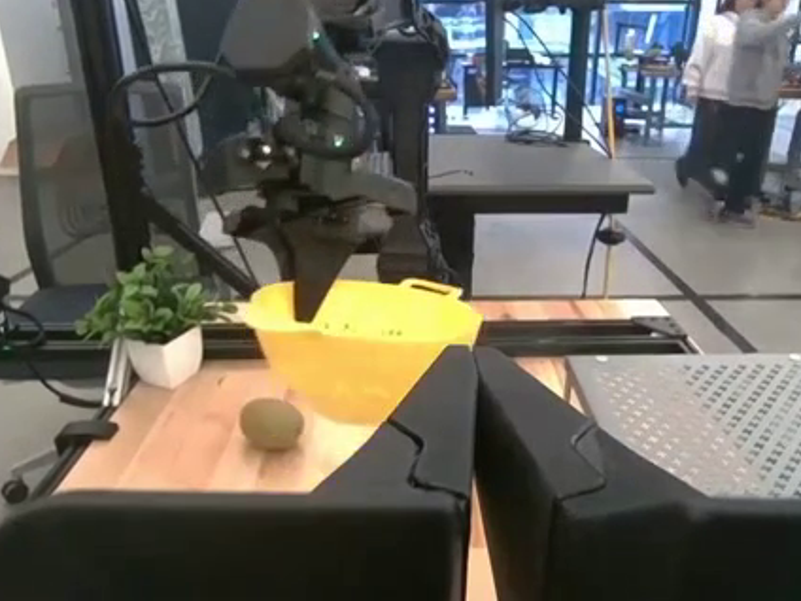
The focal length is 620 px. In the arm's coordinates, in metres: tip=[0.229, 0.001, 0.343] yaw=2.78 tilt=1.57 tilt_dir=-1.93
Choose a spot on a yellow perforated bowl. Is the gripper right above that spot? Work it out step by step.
Yellow perforated bowl: pixel (348, 358)
Spot straight below the gripper: below the picture
Error right in the picture ≈ -0.054 m
Error up in the picture ≈ 0.214 m
Picture right, in the arm's axes = (cos(yaw), sin(yaw)) = (cos(2.78), sin(2.78)) = (-0.935, 0.354)
Picture up, in the arm's axes = (-sin(yaw), cos(yaw)) = (-0.354, -0.935)
Move = error right * picture right + error up * picture up = -0.054 * (-0.935, 0.354) + 0.214 * (-0.354, -0.935) = (-0.025, -0.219) m
New position = tip + move = (0.229, 0.001) + (-0.025, -0.219) = (0.204, -0.218) m
Length of the move = sqrt((-0.025)^2 + (-0.219)^2) = 0.220 m
Lined up (within 0.02 m)? 0.220 >= 0.02, so no
